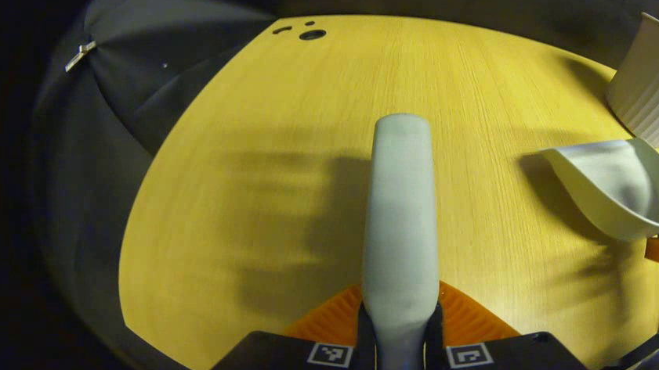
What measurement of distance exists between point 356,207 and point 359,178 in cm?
3.4

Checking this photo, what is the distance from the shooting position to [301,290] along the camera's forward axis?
7.50 inches

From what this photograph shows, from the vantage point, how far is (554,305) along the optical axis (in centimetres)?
12.8

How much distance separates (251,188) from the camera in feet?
0.823

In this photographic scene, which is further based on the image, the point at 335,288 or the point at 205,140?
the point at 205,140

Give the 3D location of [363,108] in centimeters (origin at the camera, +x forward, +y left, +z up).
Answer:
(28.5, -3.8, 10.4)

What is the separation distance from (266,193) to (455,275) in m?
0.192

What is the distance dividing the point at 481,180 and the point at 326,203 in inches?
5.98

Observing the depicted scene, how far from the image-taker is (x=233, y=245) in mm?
222

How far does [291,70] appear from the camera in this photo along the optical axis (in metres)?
0.357

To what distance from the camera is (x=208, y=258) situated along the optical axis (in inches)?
8.59

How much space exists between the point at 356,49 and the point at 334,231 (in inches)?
13.39

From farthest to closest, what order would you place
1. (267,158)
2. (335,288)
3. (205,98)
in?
(205,98) → (267,158) → (335,288)

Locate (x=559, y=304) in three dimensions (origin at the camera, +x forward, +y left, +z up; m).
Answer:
(0.126, -0.189, -0.131)

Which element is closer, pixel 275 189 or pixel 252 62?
pixel 275 189

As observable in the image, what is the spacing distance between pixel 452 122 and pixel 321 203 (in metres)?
0.180

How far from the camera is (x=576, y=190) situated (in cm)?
14.9

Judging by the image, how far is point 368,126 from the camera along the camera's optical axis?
0.880 feet

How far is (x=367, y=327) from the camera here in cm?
9.3

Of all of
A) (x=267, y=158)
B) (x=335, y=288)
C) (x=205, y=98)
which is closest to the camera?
(x=335, y=288)

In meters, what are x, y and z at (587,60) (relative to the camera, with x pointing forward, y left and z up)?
(0.291, -0.618, 0.361)

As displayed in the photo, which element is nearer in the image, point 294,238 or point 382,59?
point 294,238

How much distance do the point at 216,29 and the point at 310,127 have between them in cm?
47.7
